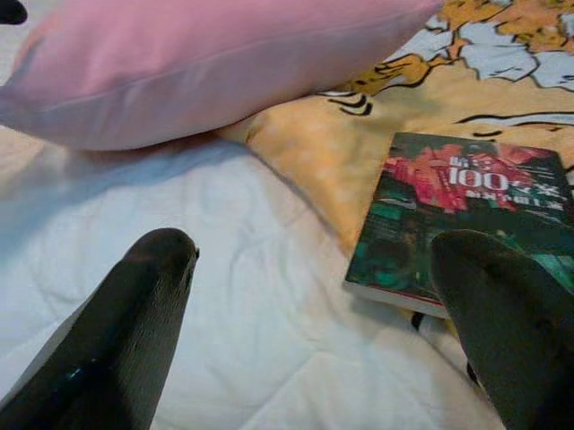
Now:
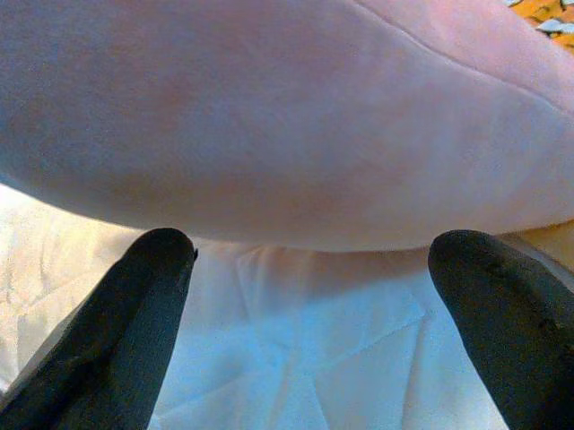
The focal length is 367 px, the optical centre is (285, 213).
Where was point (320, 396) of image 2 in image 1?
hidden
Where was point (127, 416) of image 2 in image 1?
on the gripper
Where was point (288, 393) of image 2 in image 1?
hidden
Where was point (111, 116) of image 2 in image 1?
out of view
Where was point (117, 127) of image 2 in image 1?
out of view
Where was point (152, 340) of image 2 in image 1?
on the gripper
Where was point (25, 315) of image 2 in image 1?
out of view
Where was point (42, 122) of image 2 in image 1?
out of view
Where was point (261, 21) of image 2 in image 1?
out of view
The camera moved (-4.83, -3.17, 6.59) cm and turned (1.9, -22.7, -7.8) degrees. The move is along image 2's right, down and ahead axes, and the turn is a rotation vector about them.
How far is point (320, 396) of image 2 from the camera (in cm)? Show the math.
Same point in image 1: hidden, so can't triangulate
Estimated depth: about 22.0 cm
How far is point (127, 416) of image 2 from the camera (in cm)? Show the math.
Same point in image 1: it moves with the camera, so can't triangulate
Estimated depth: about 6.7 cm
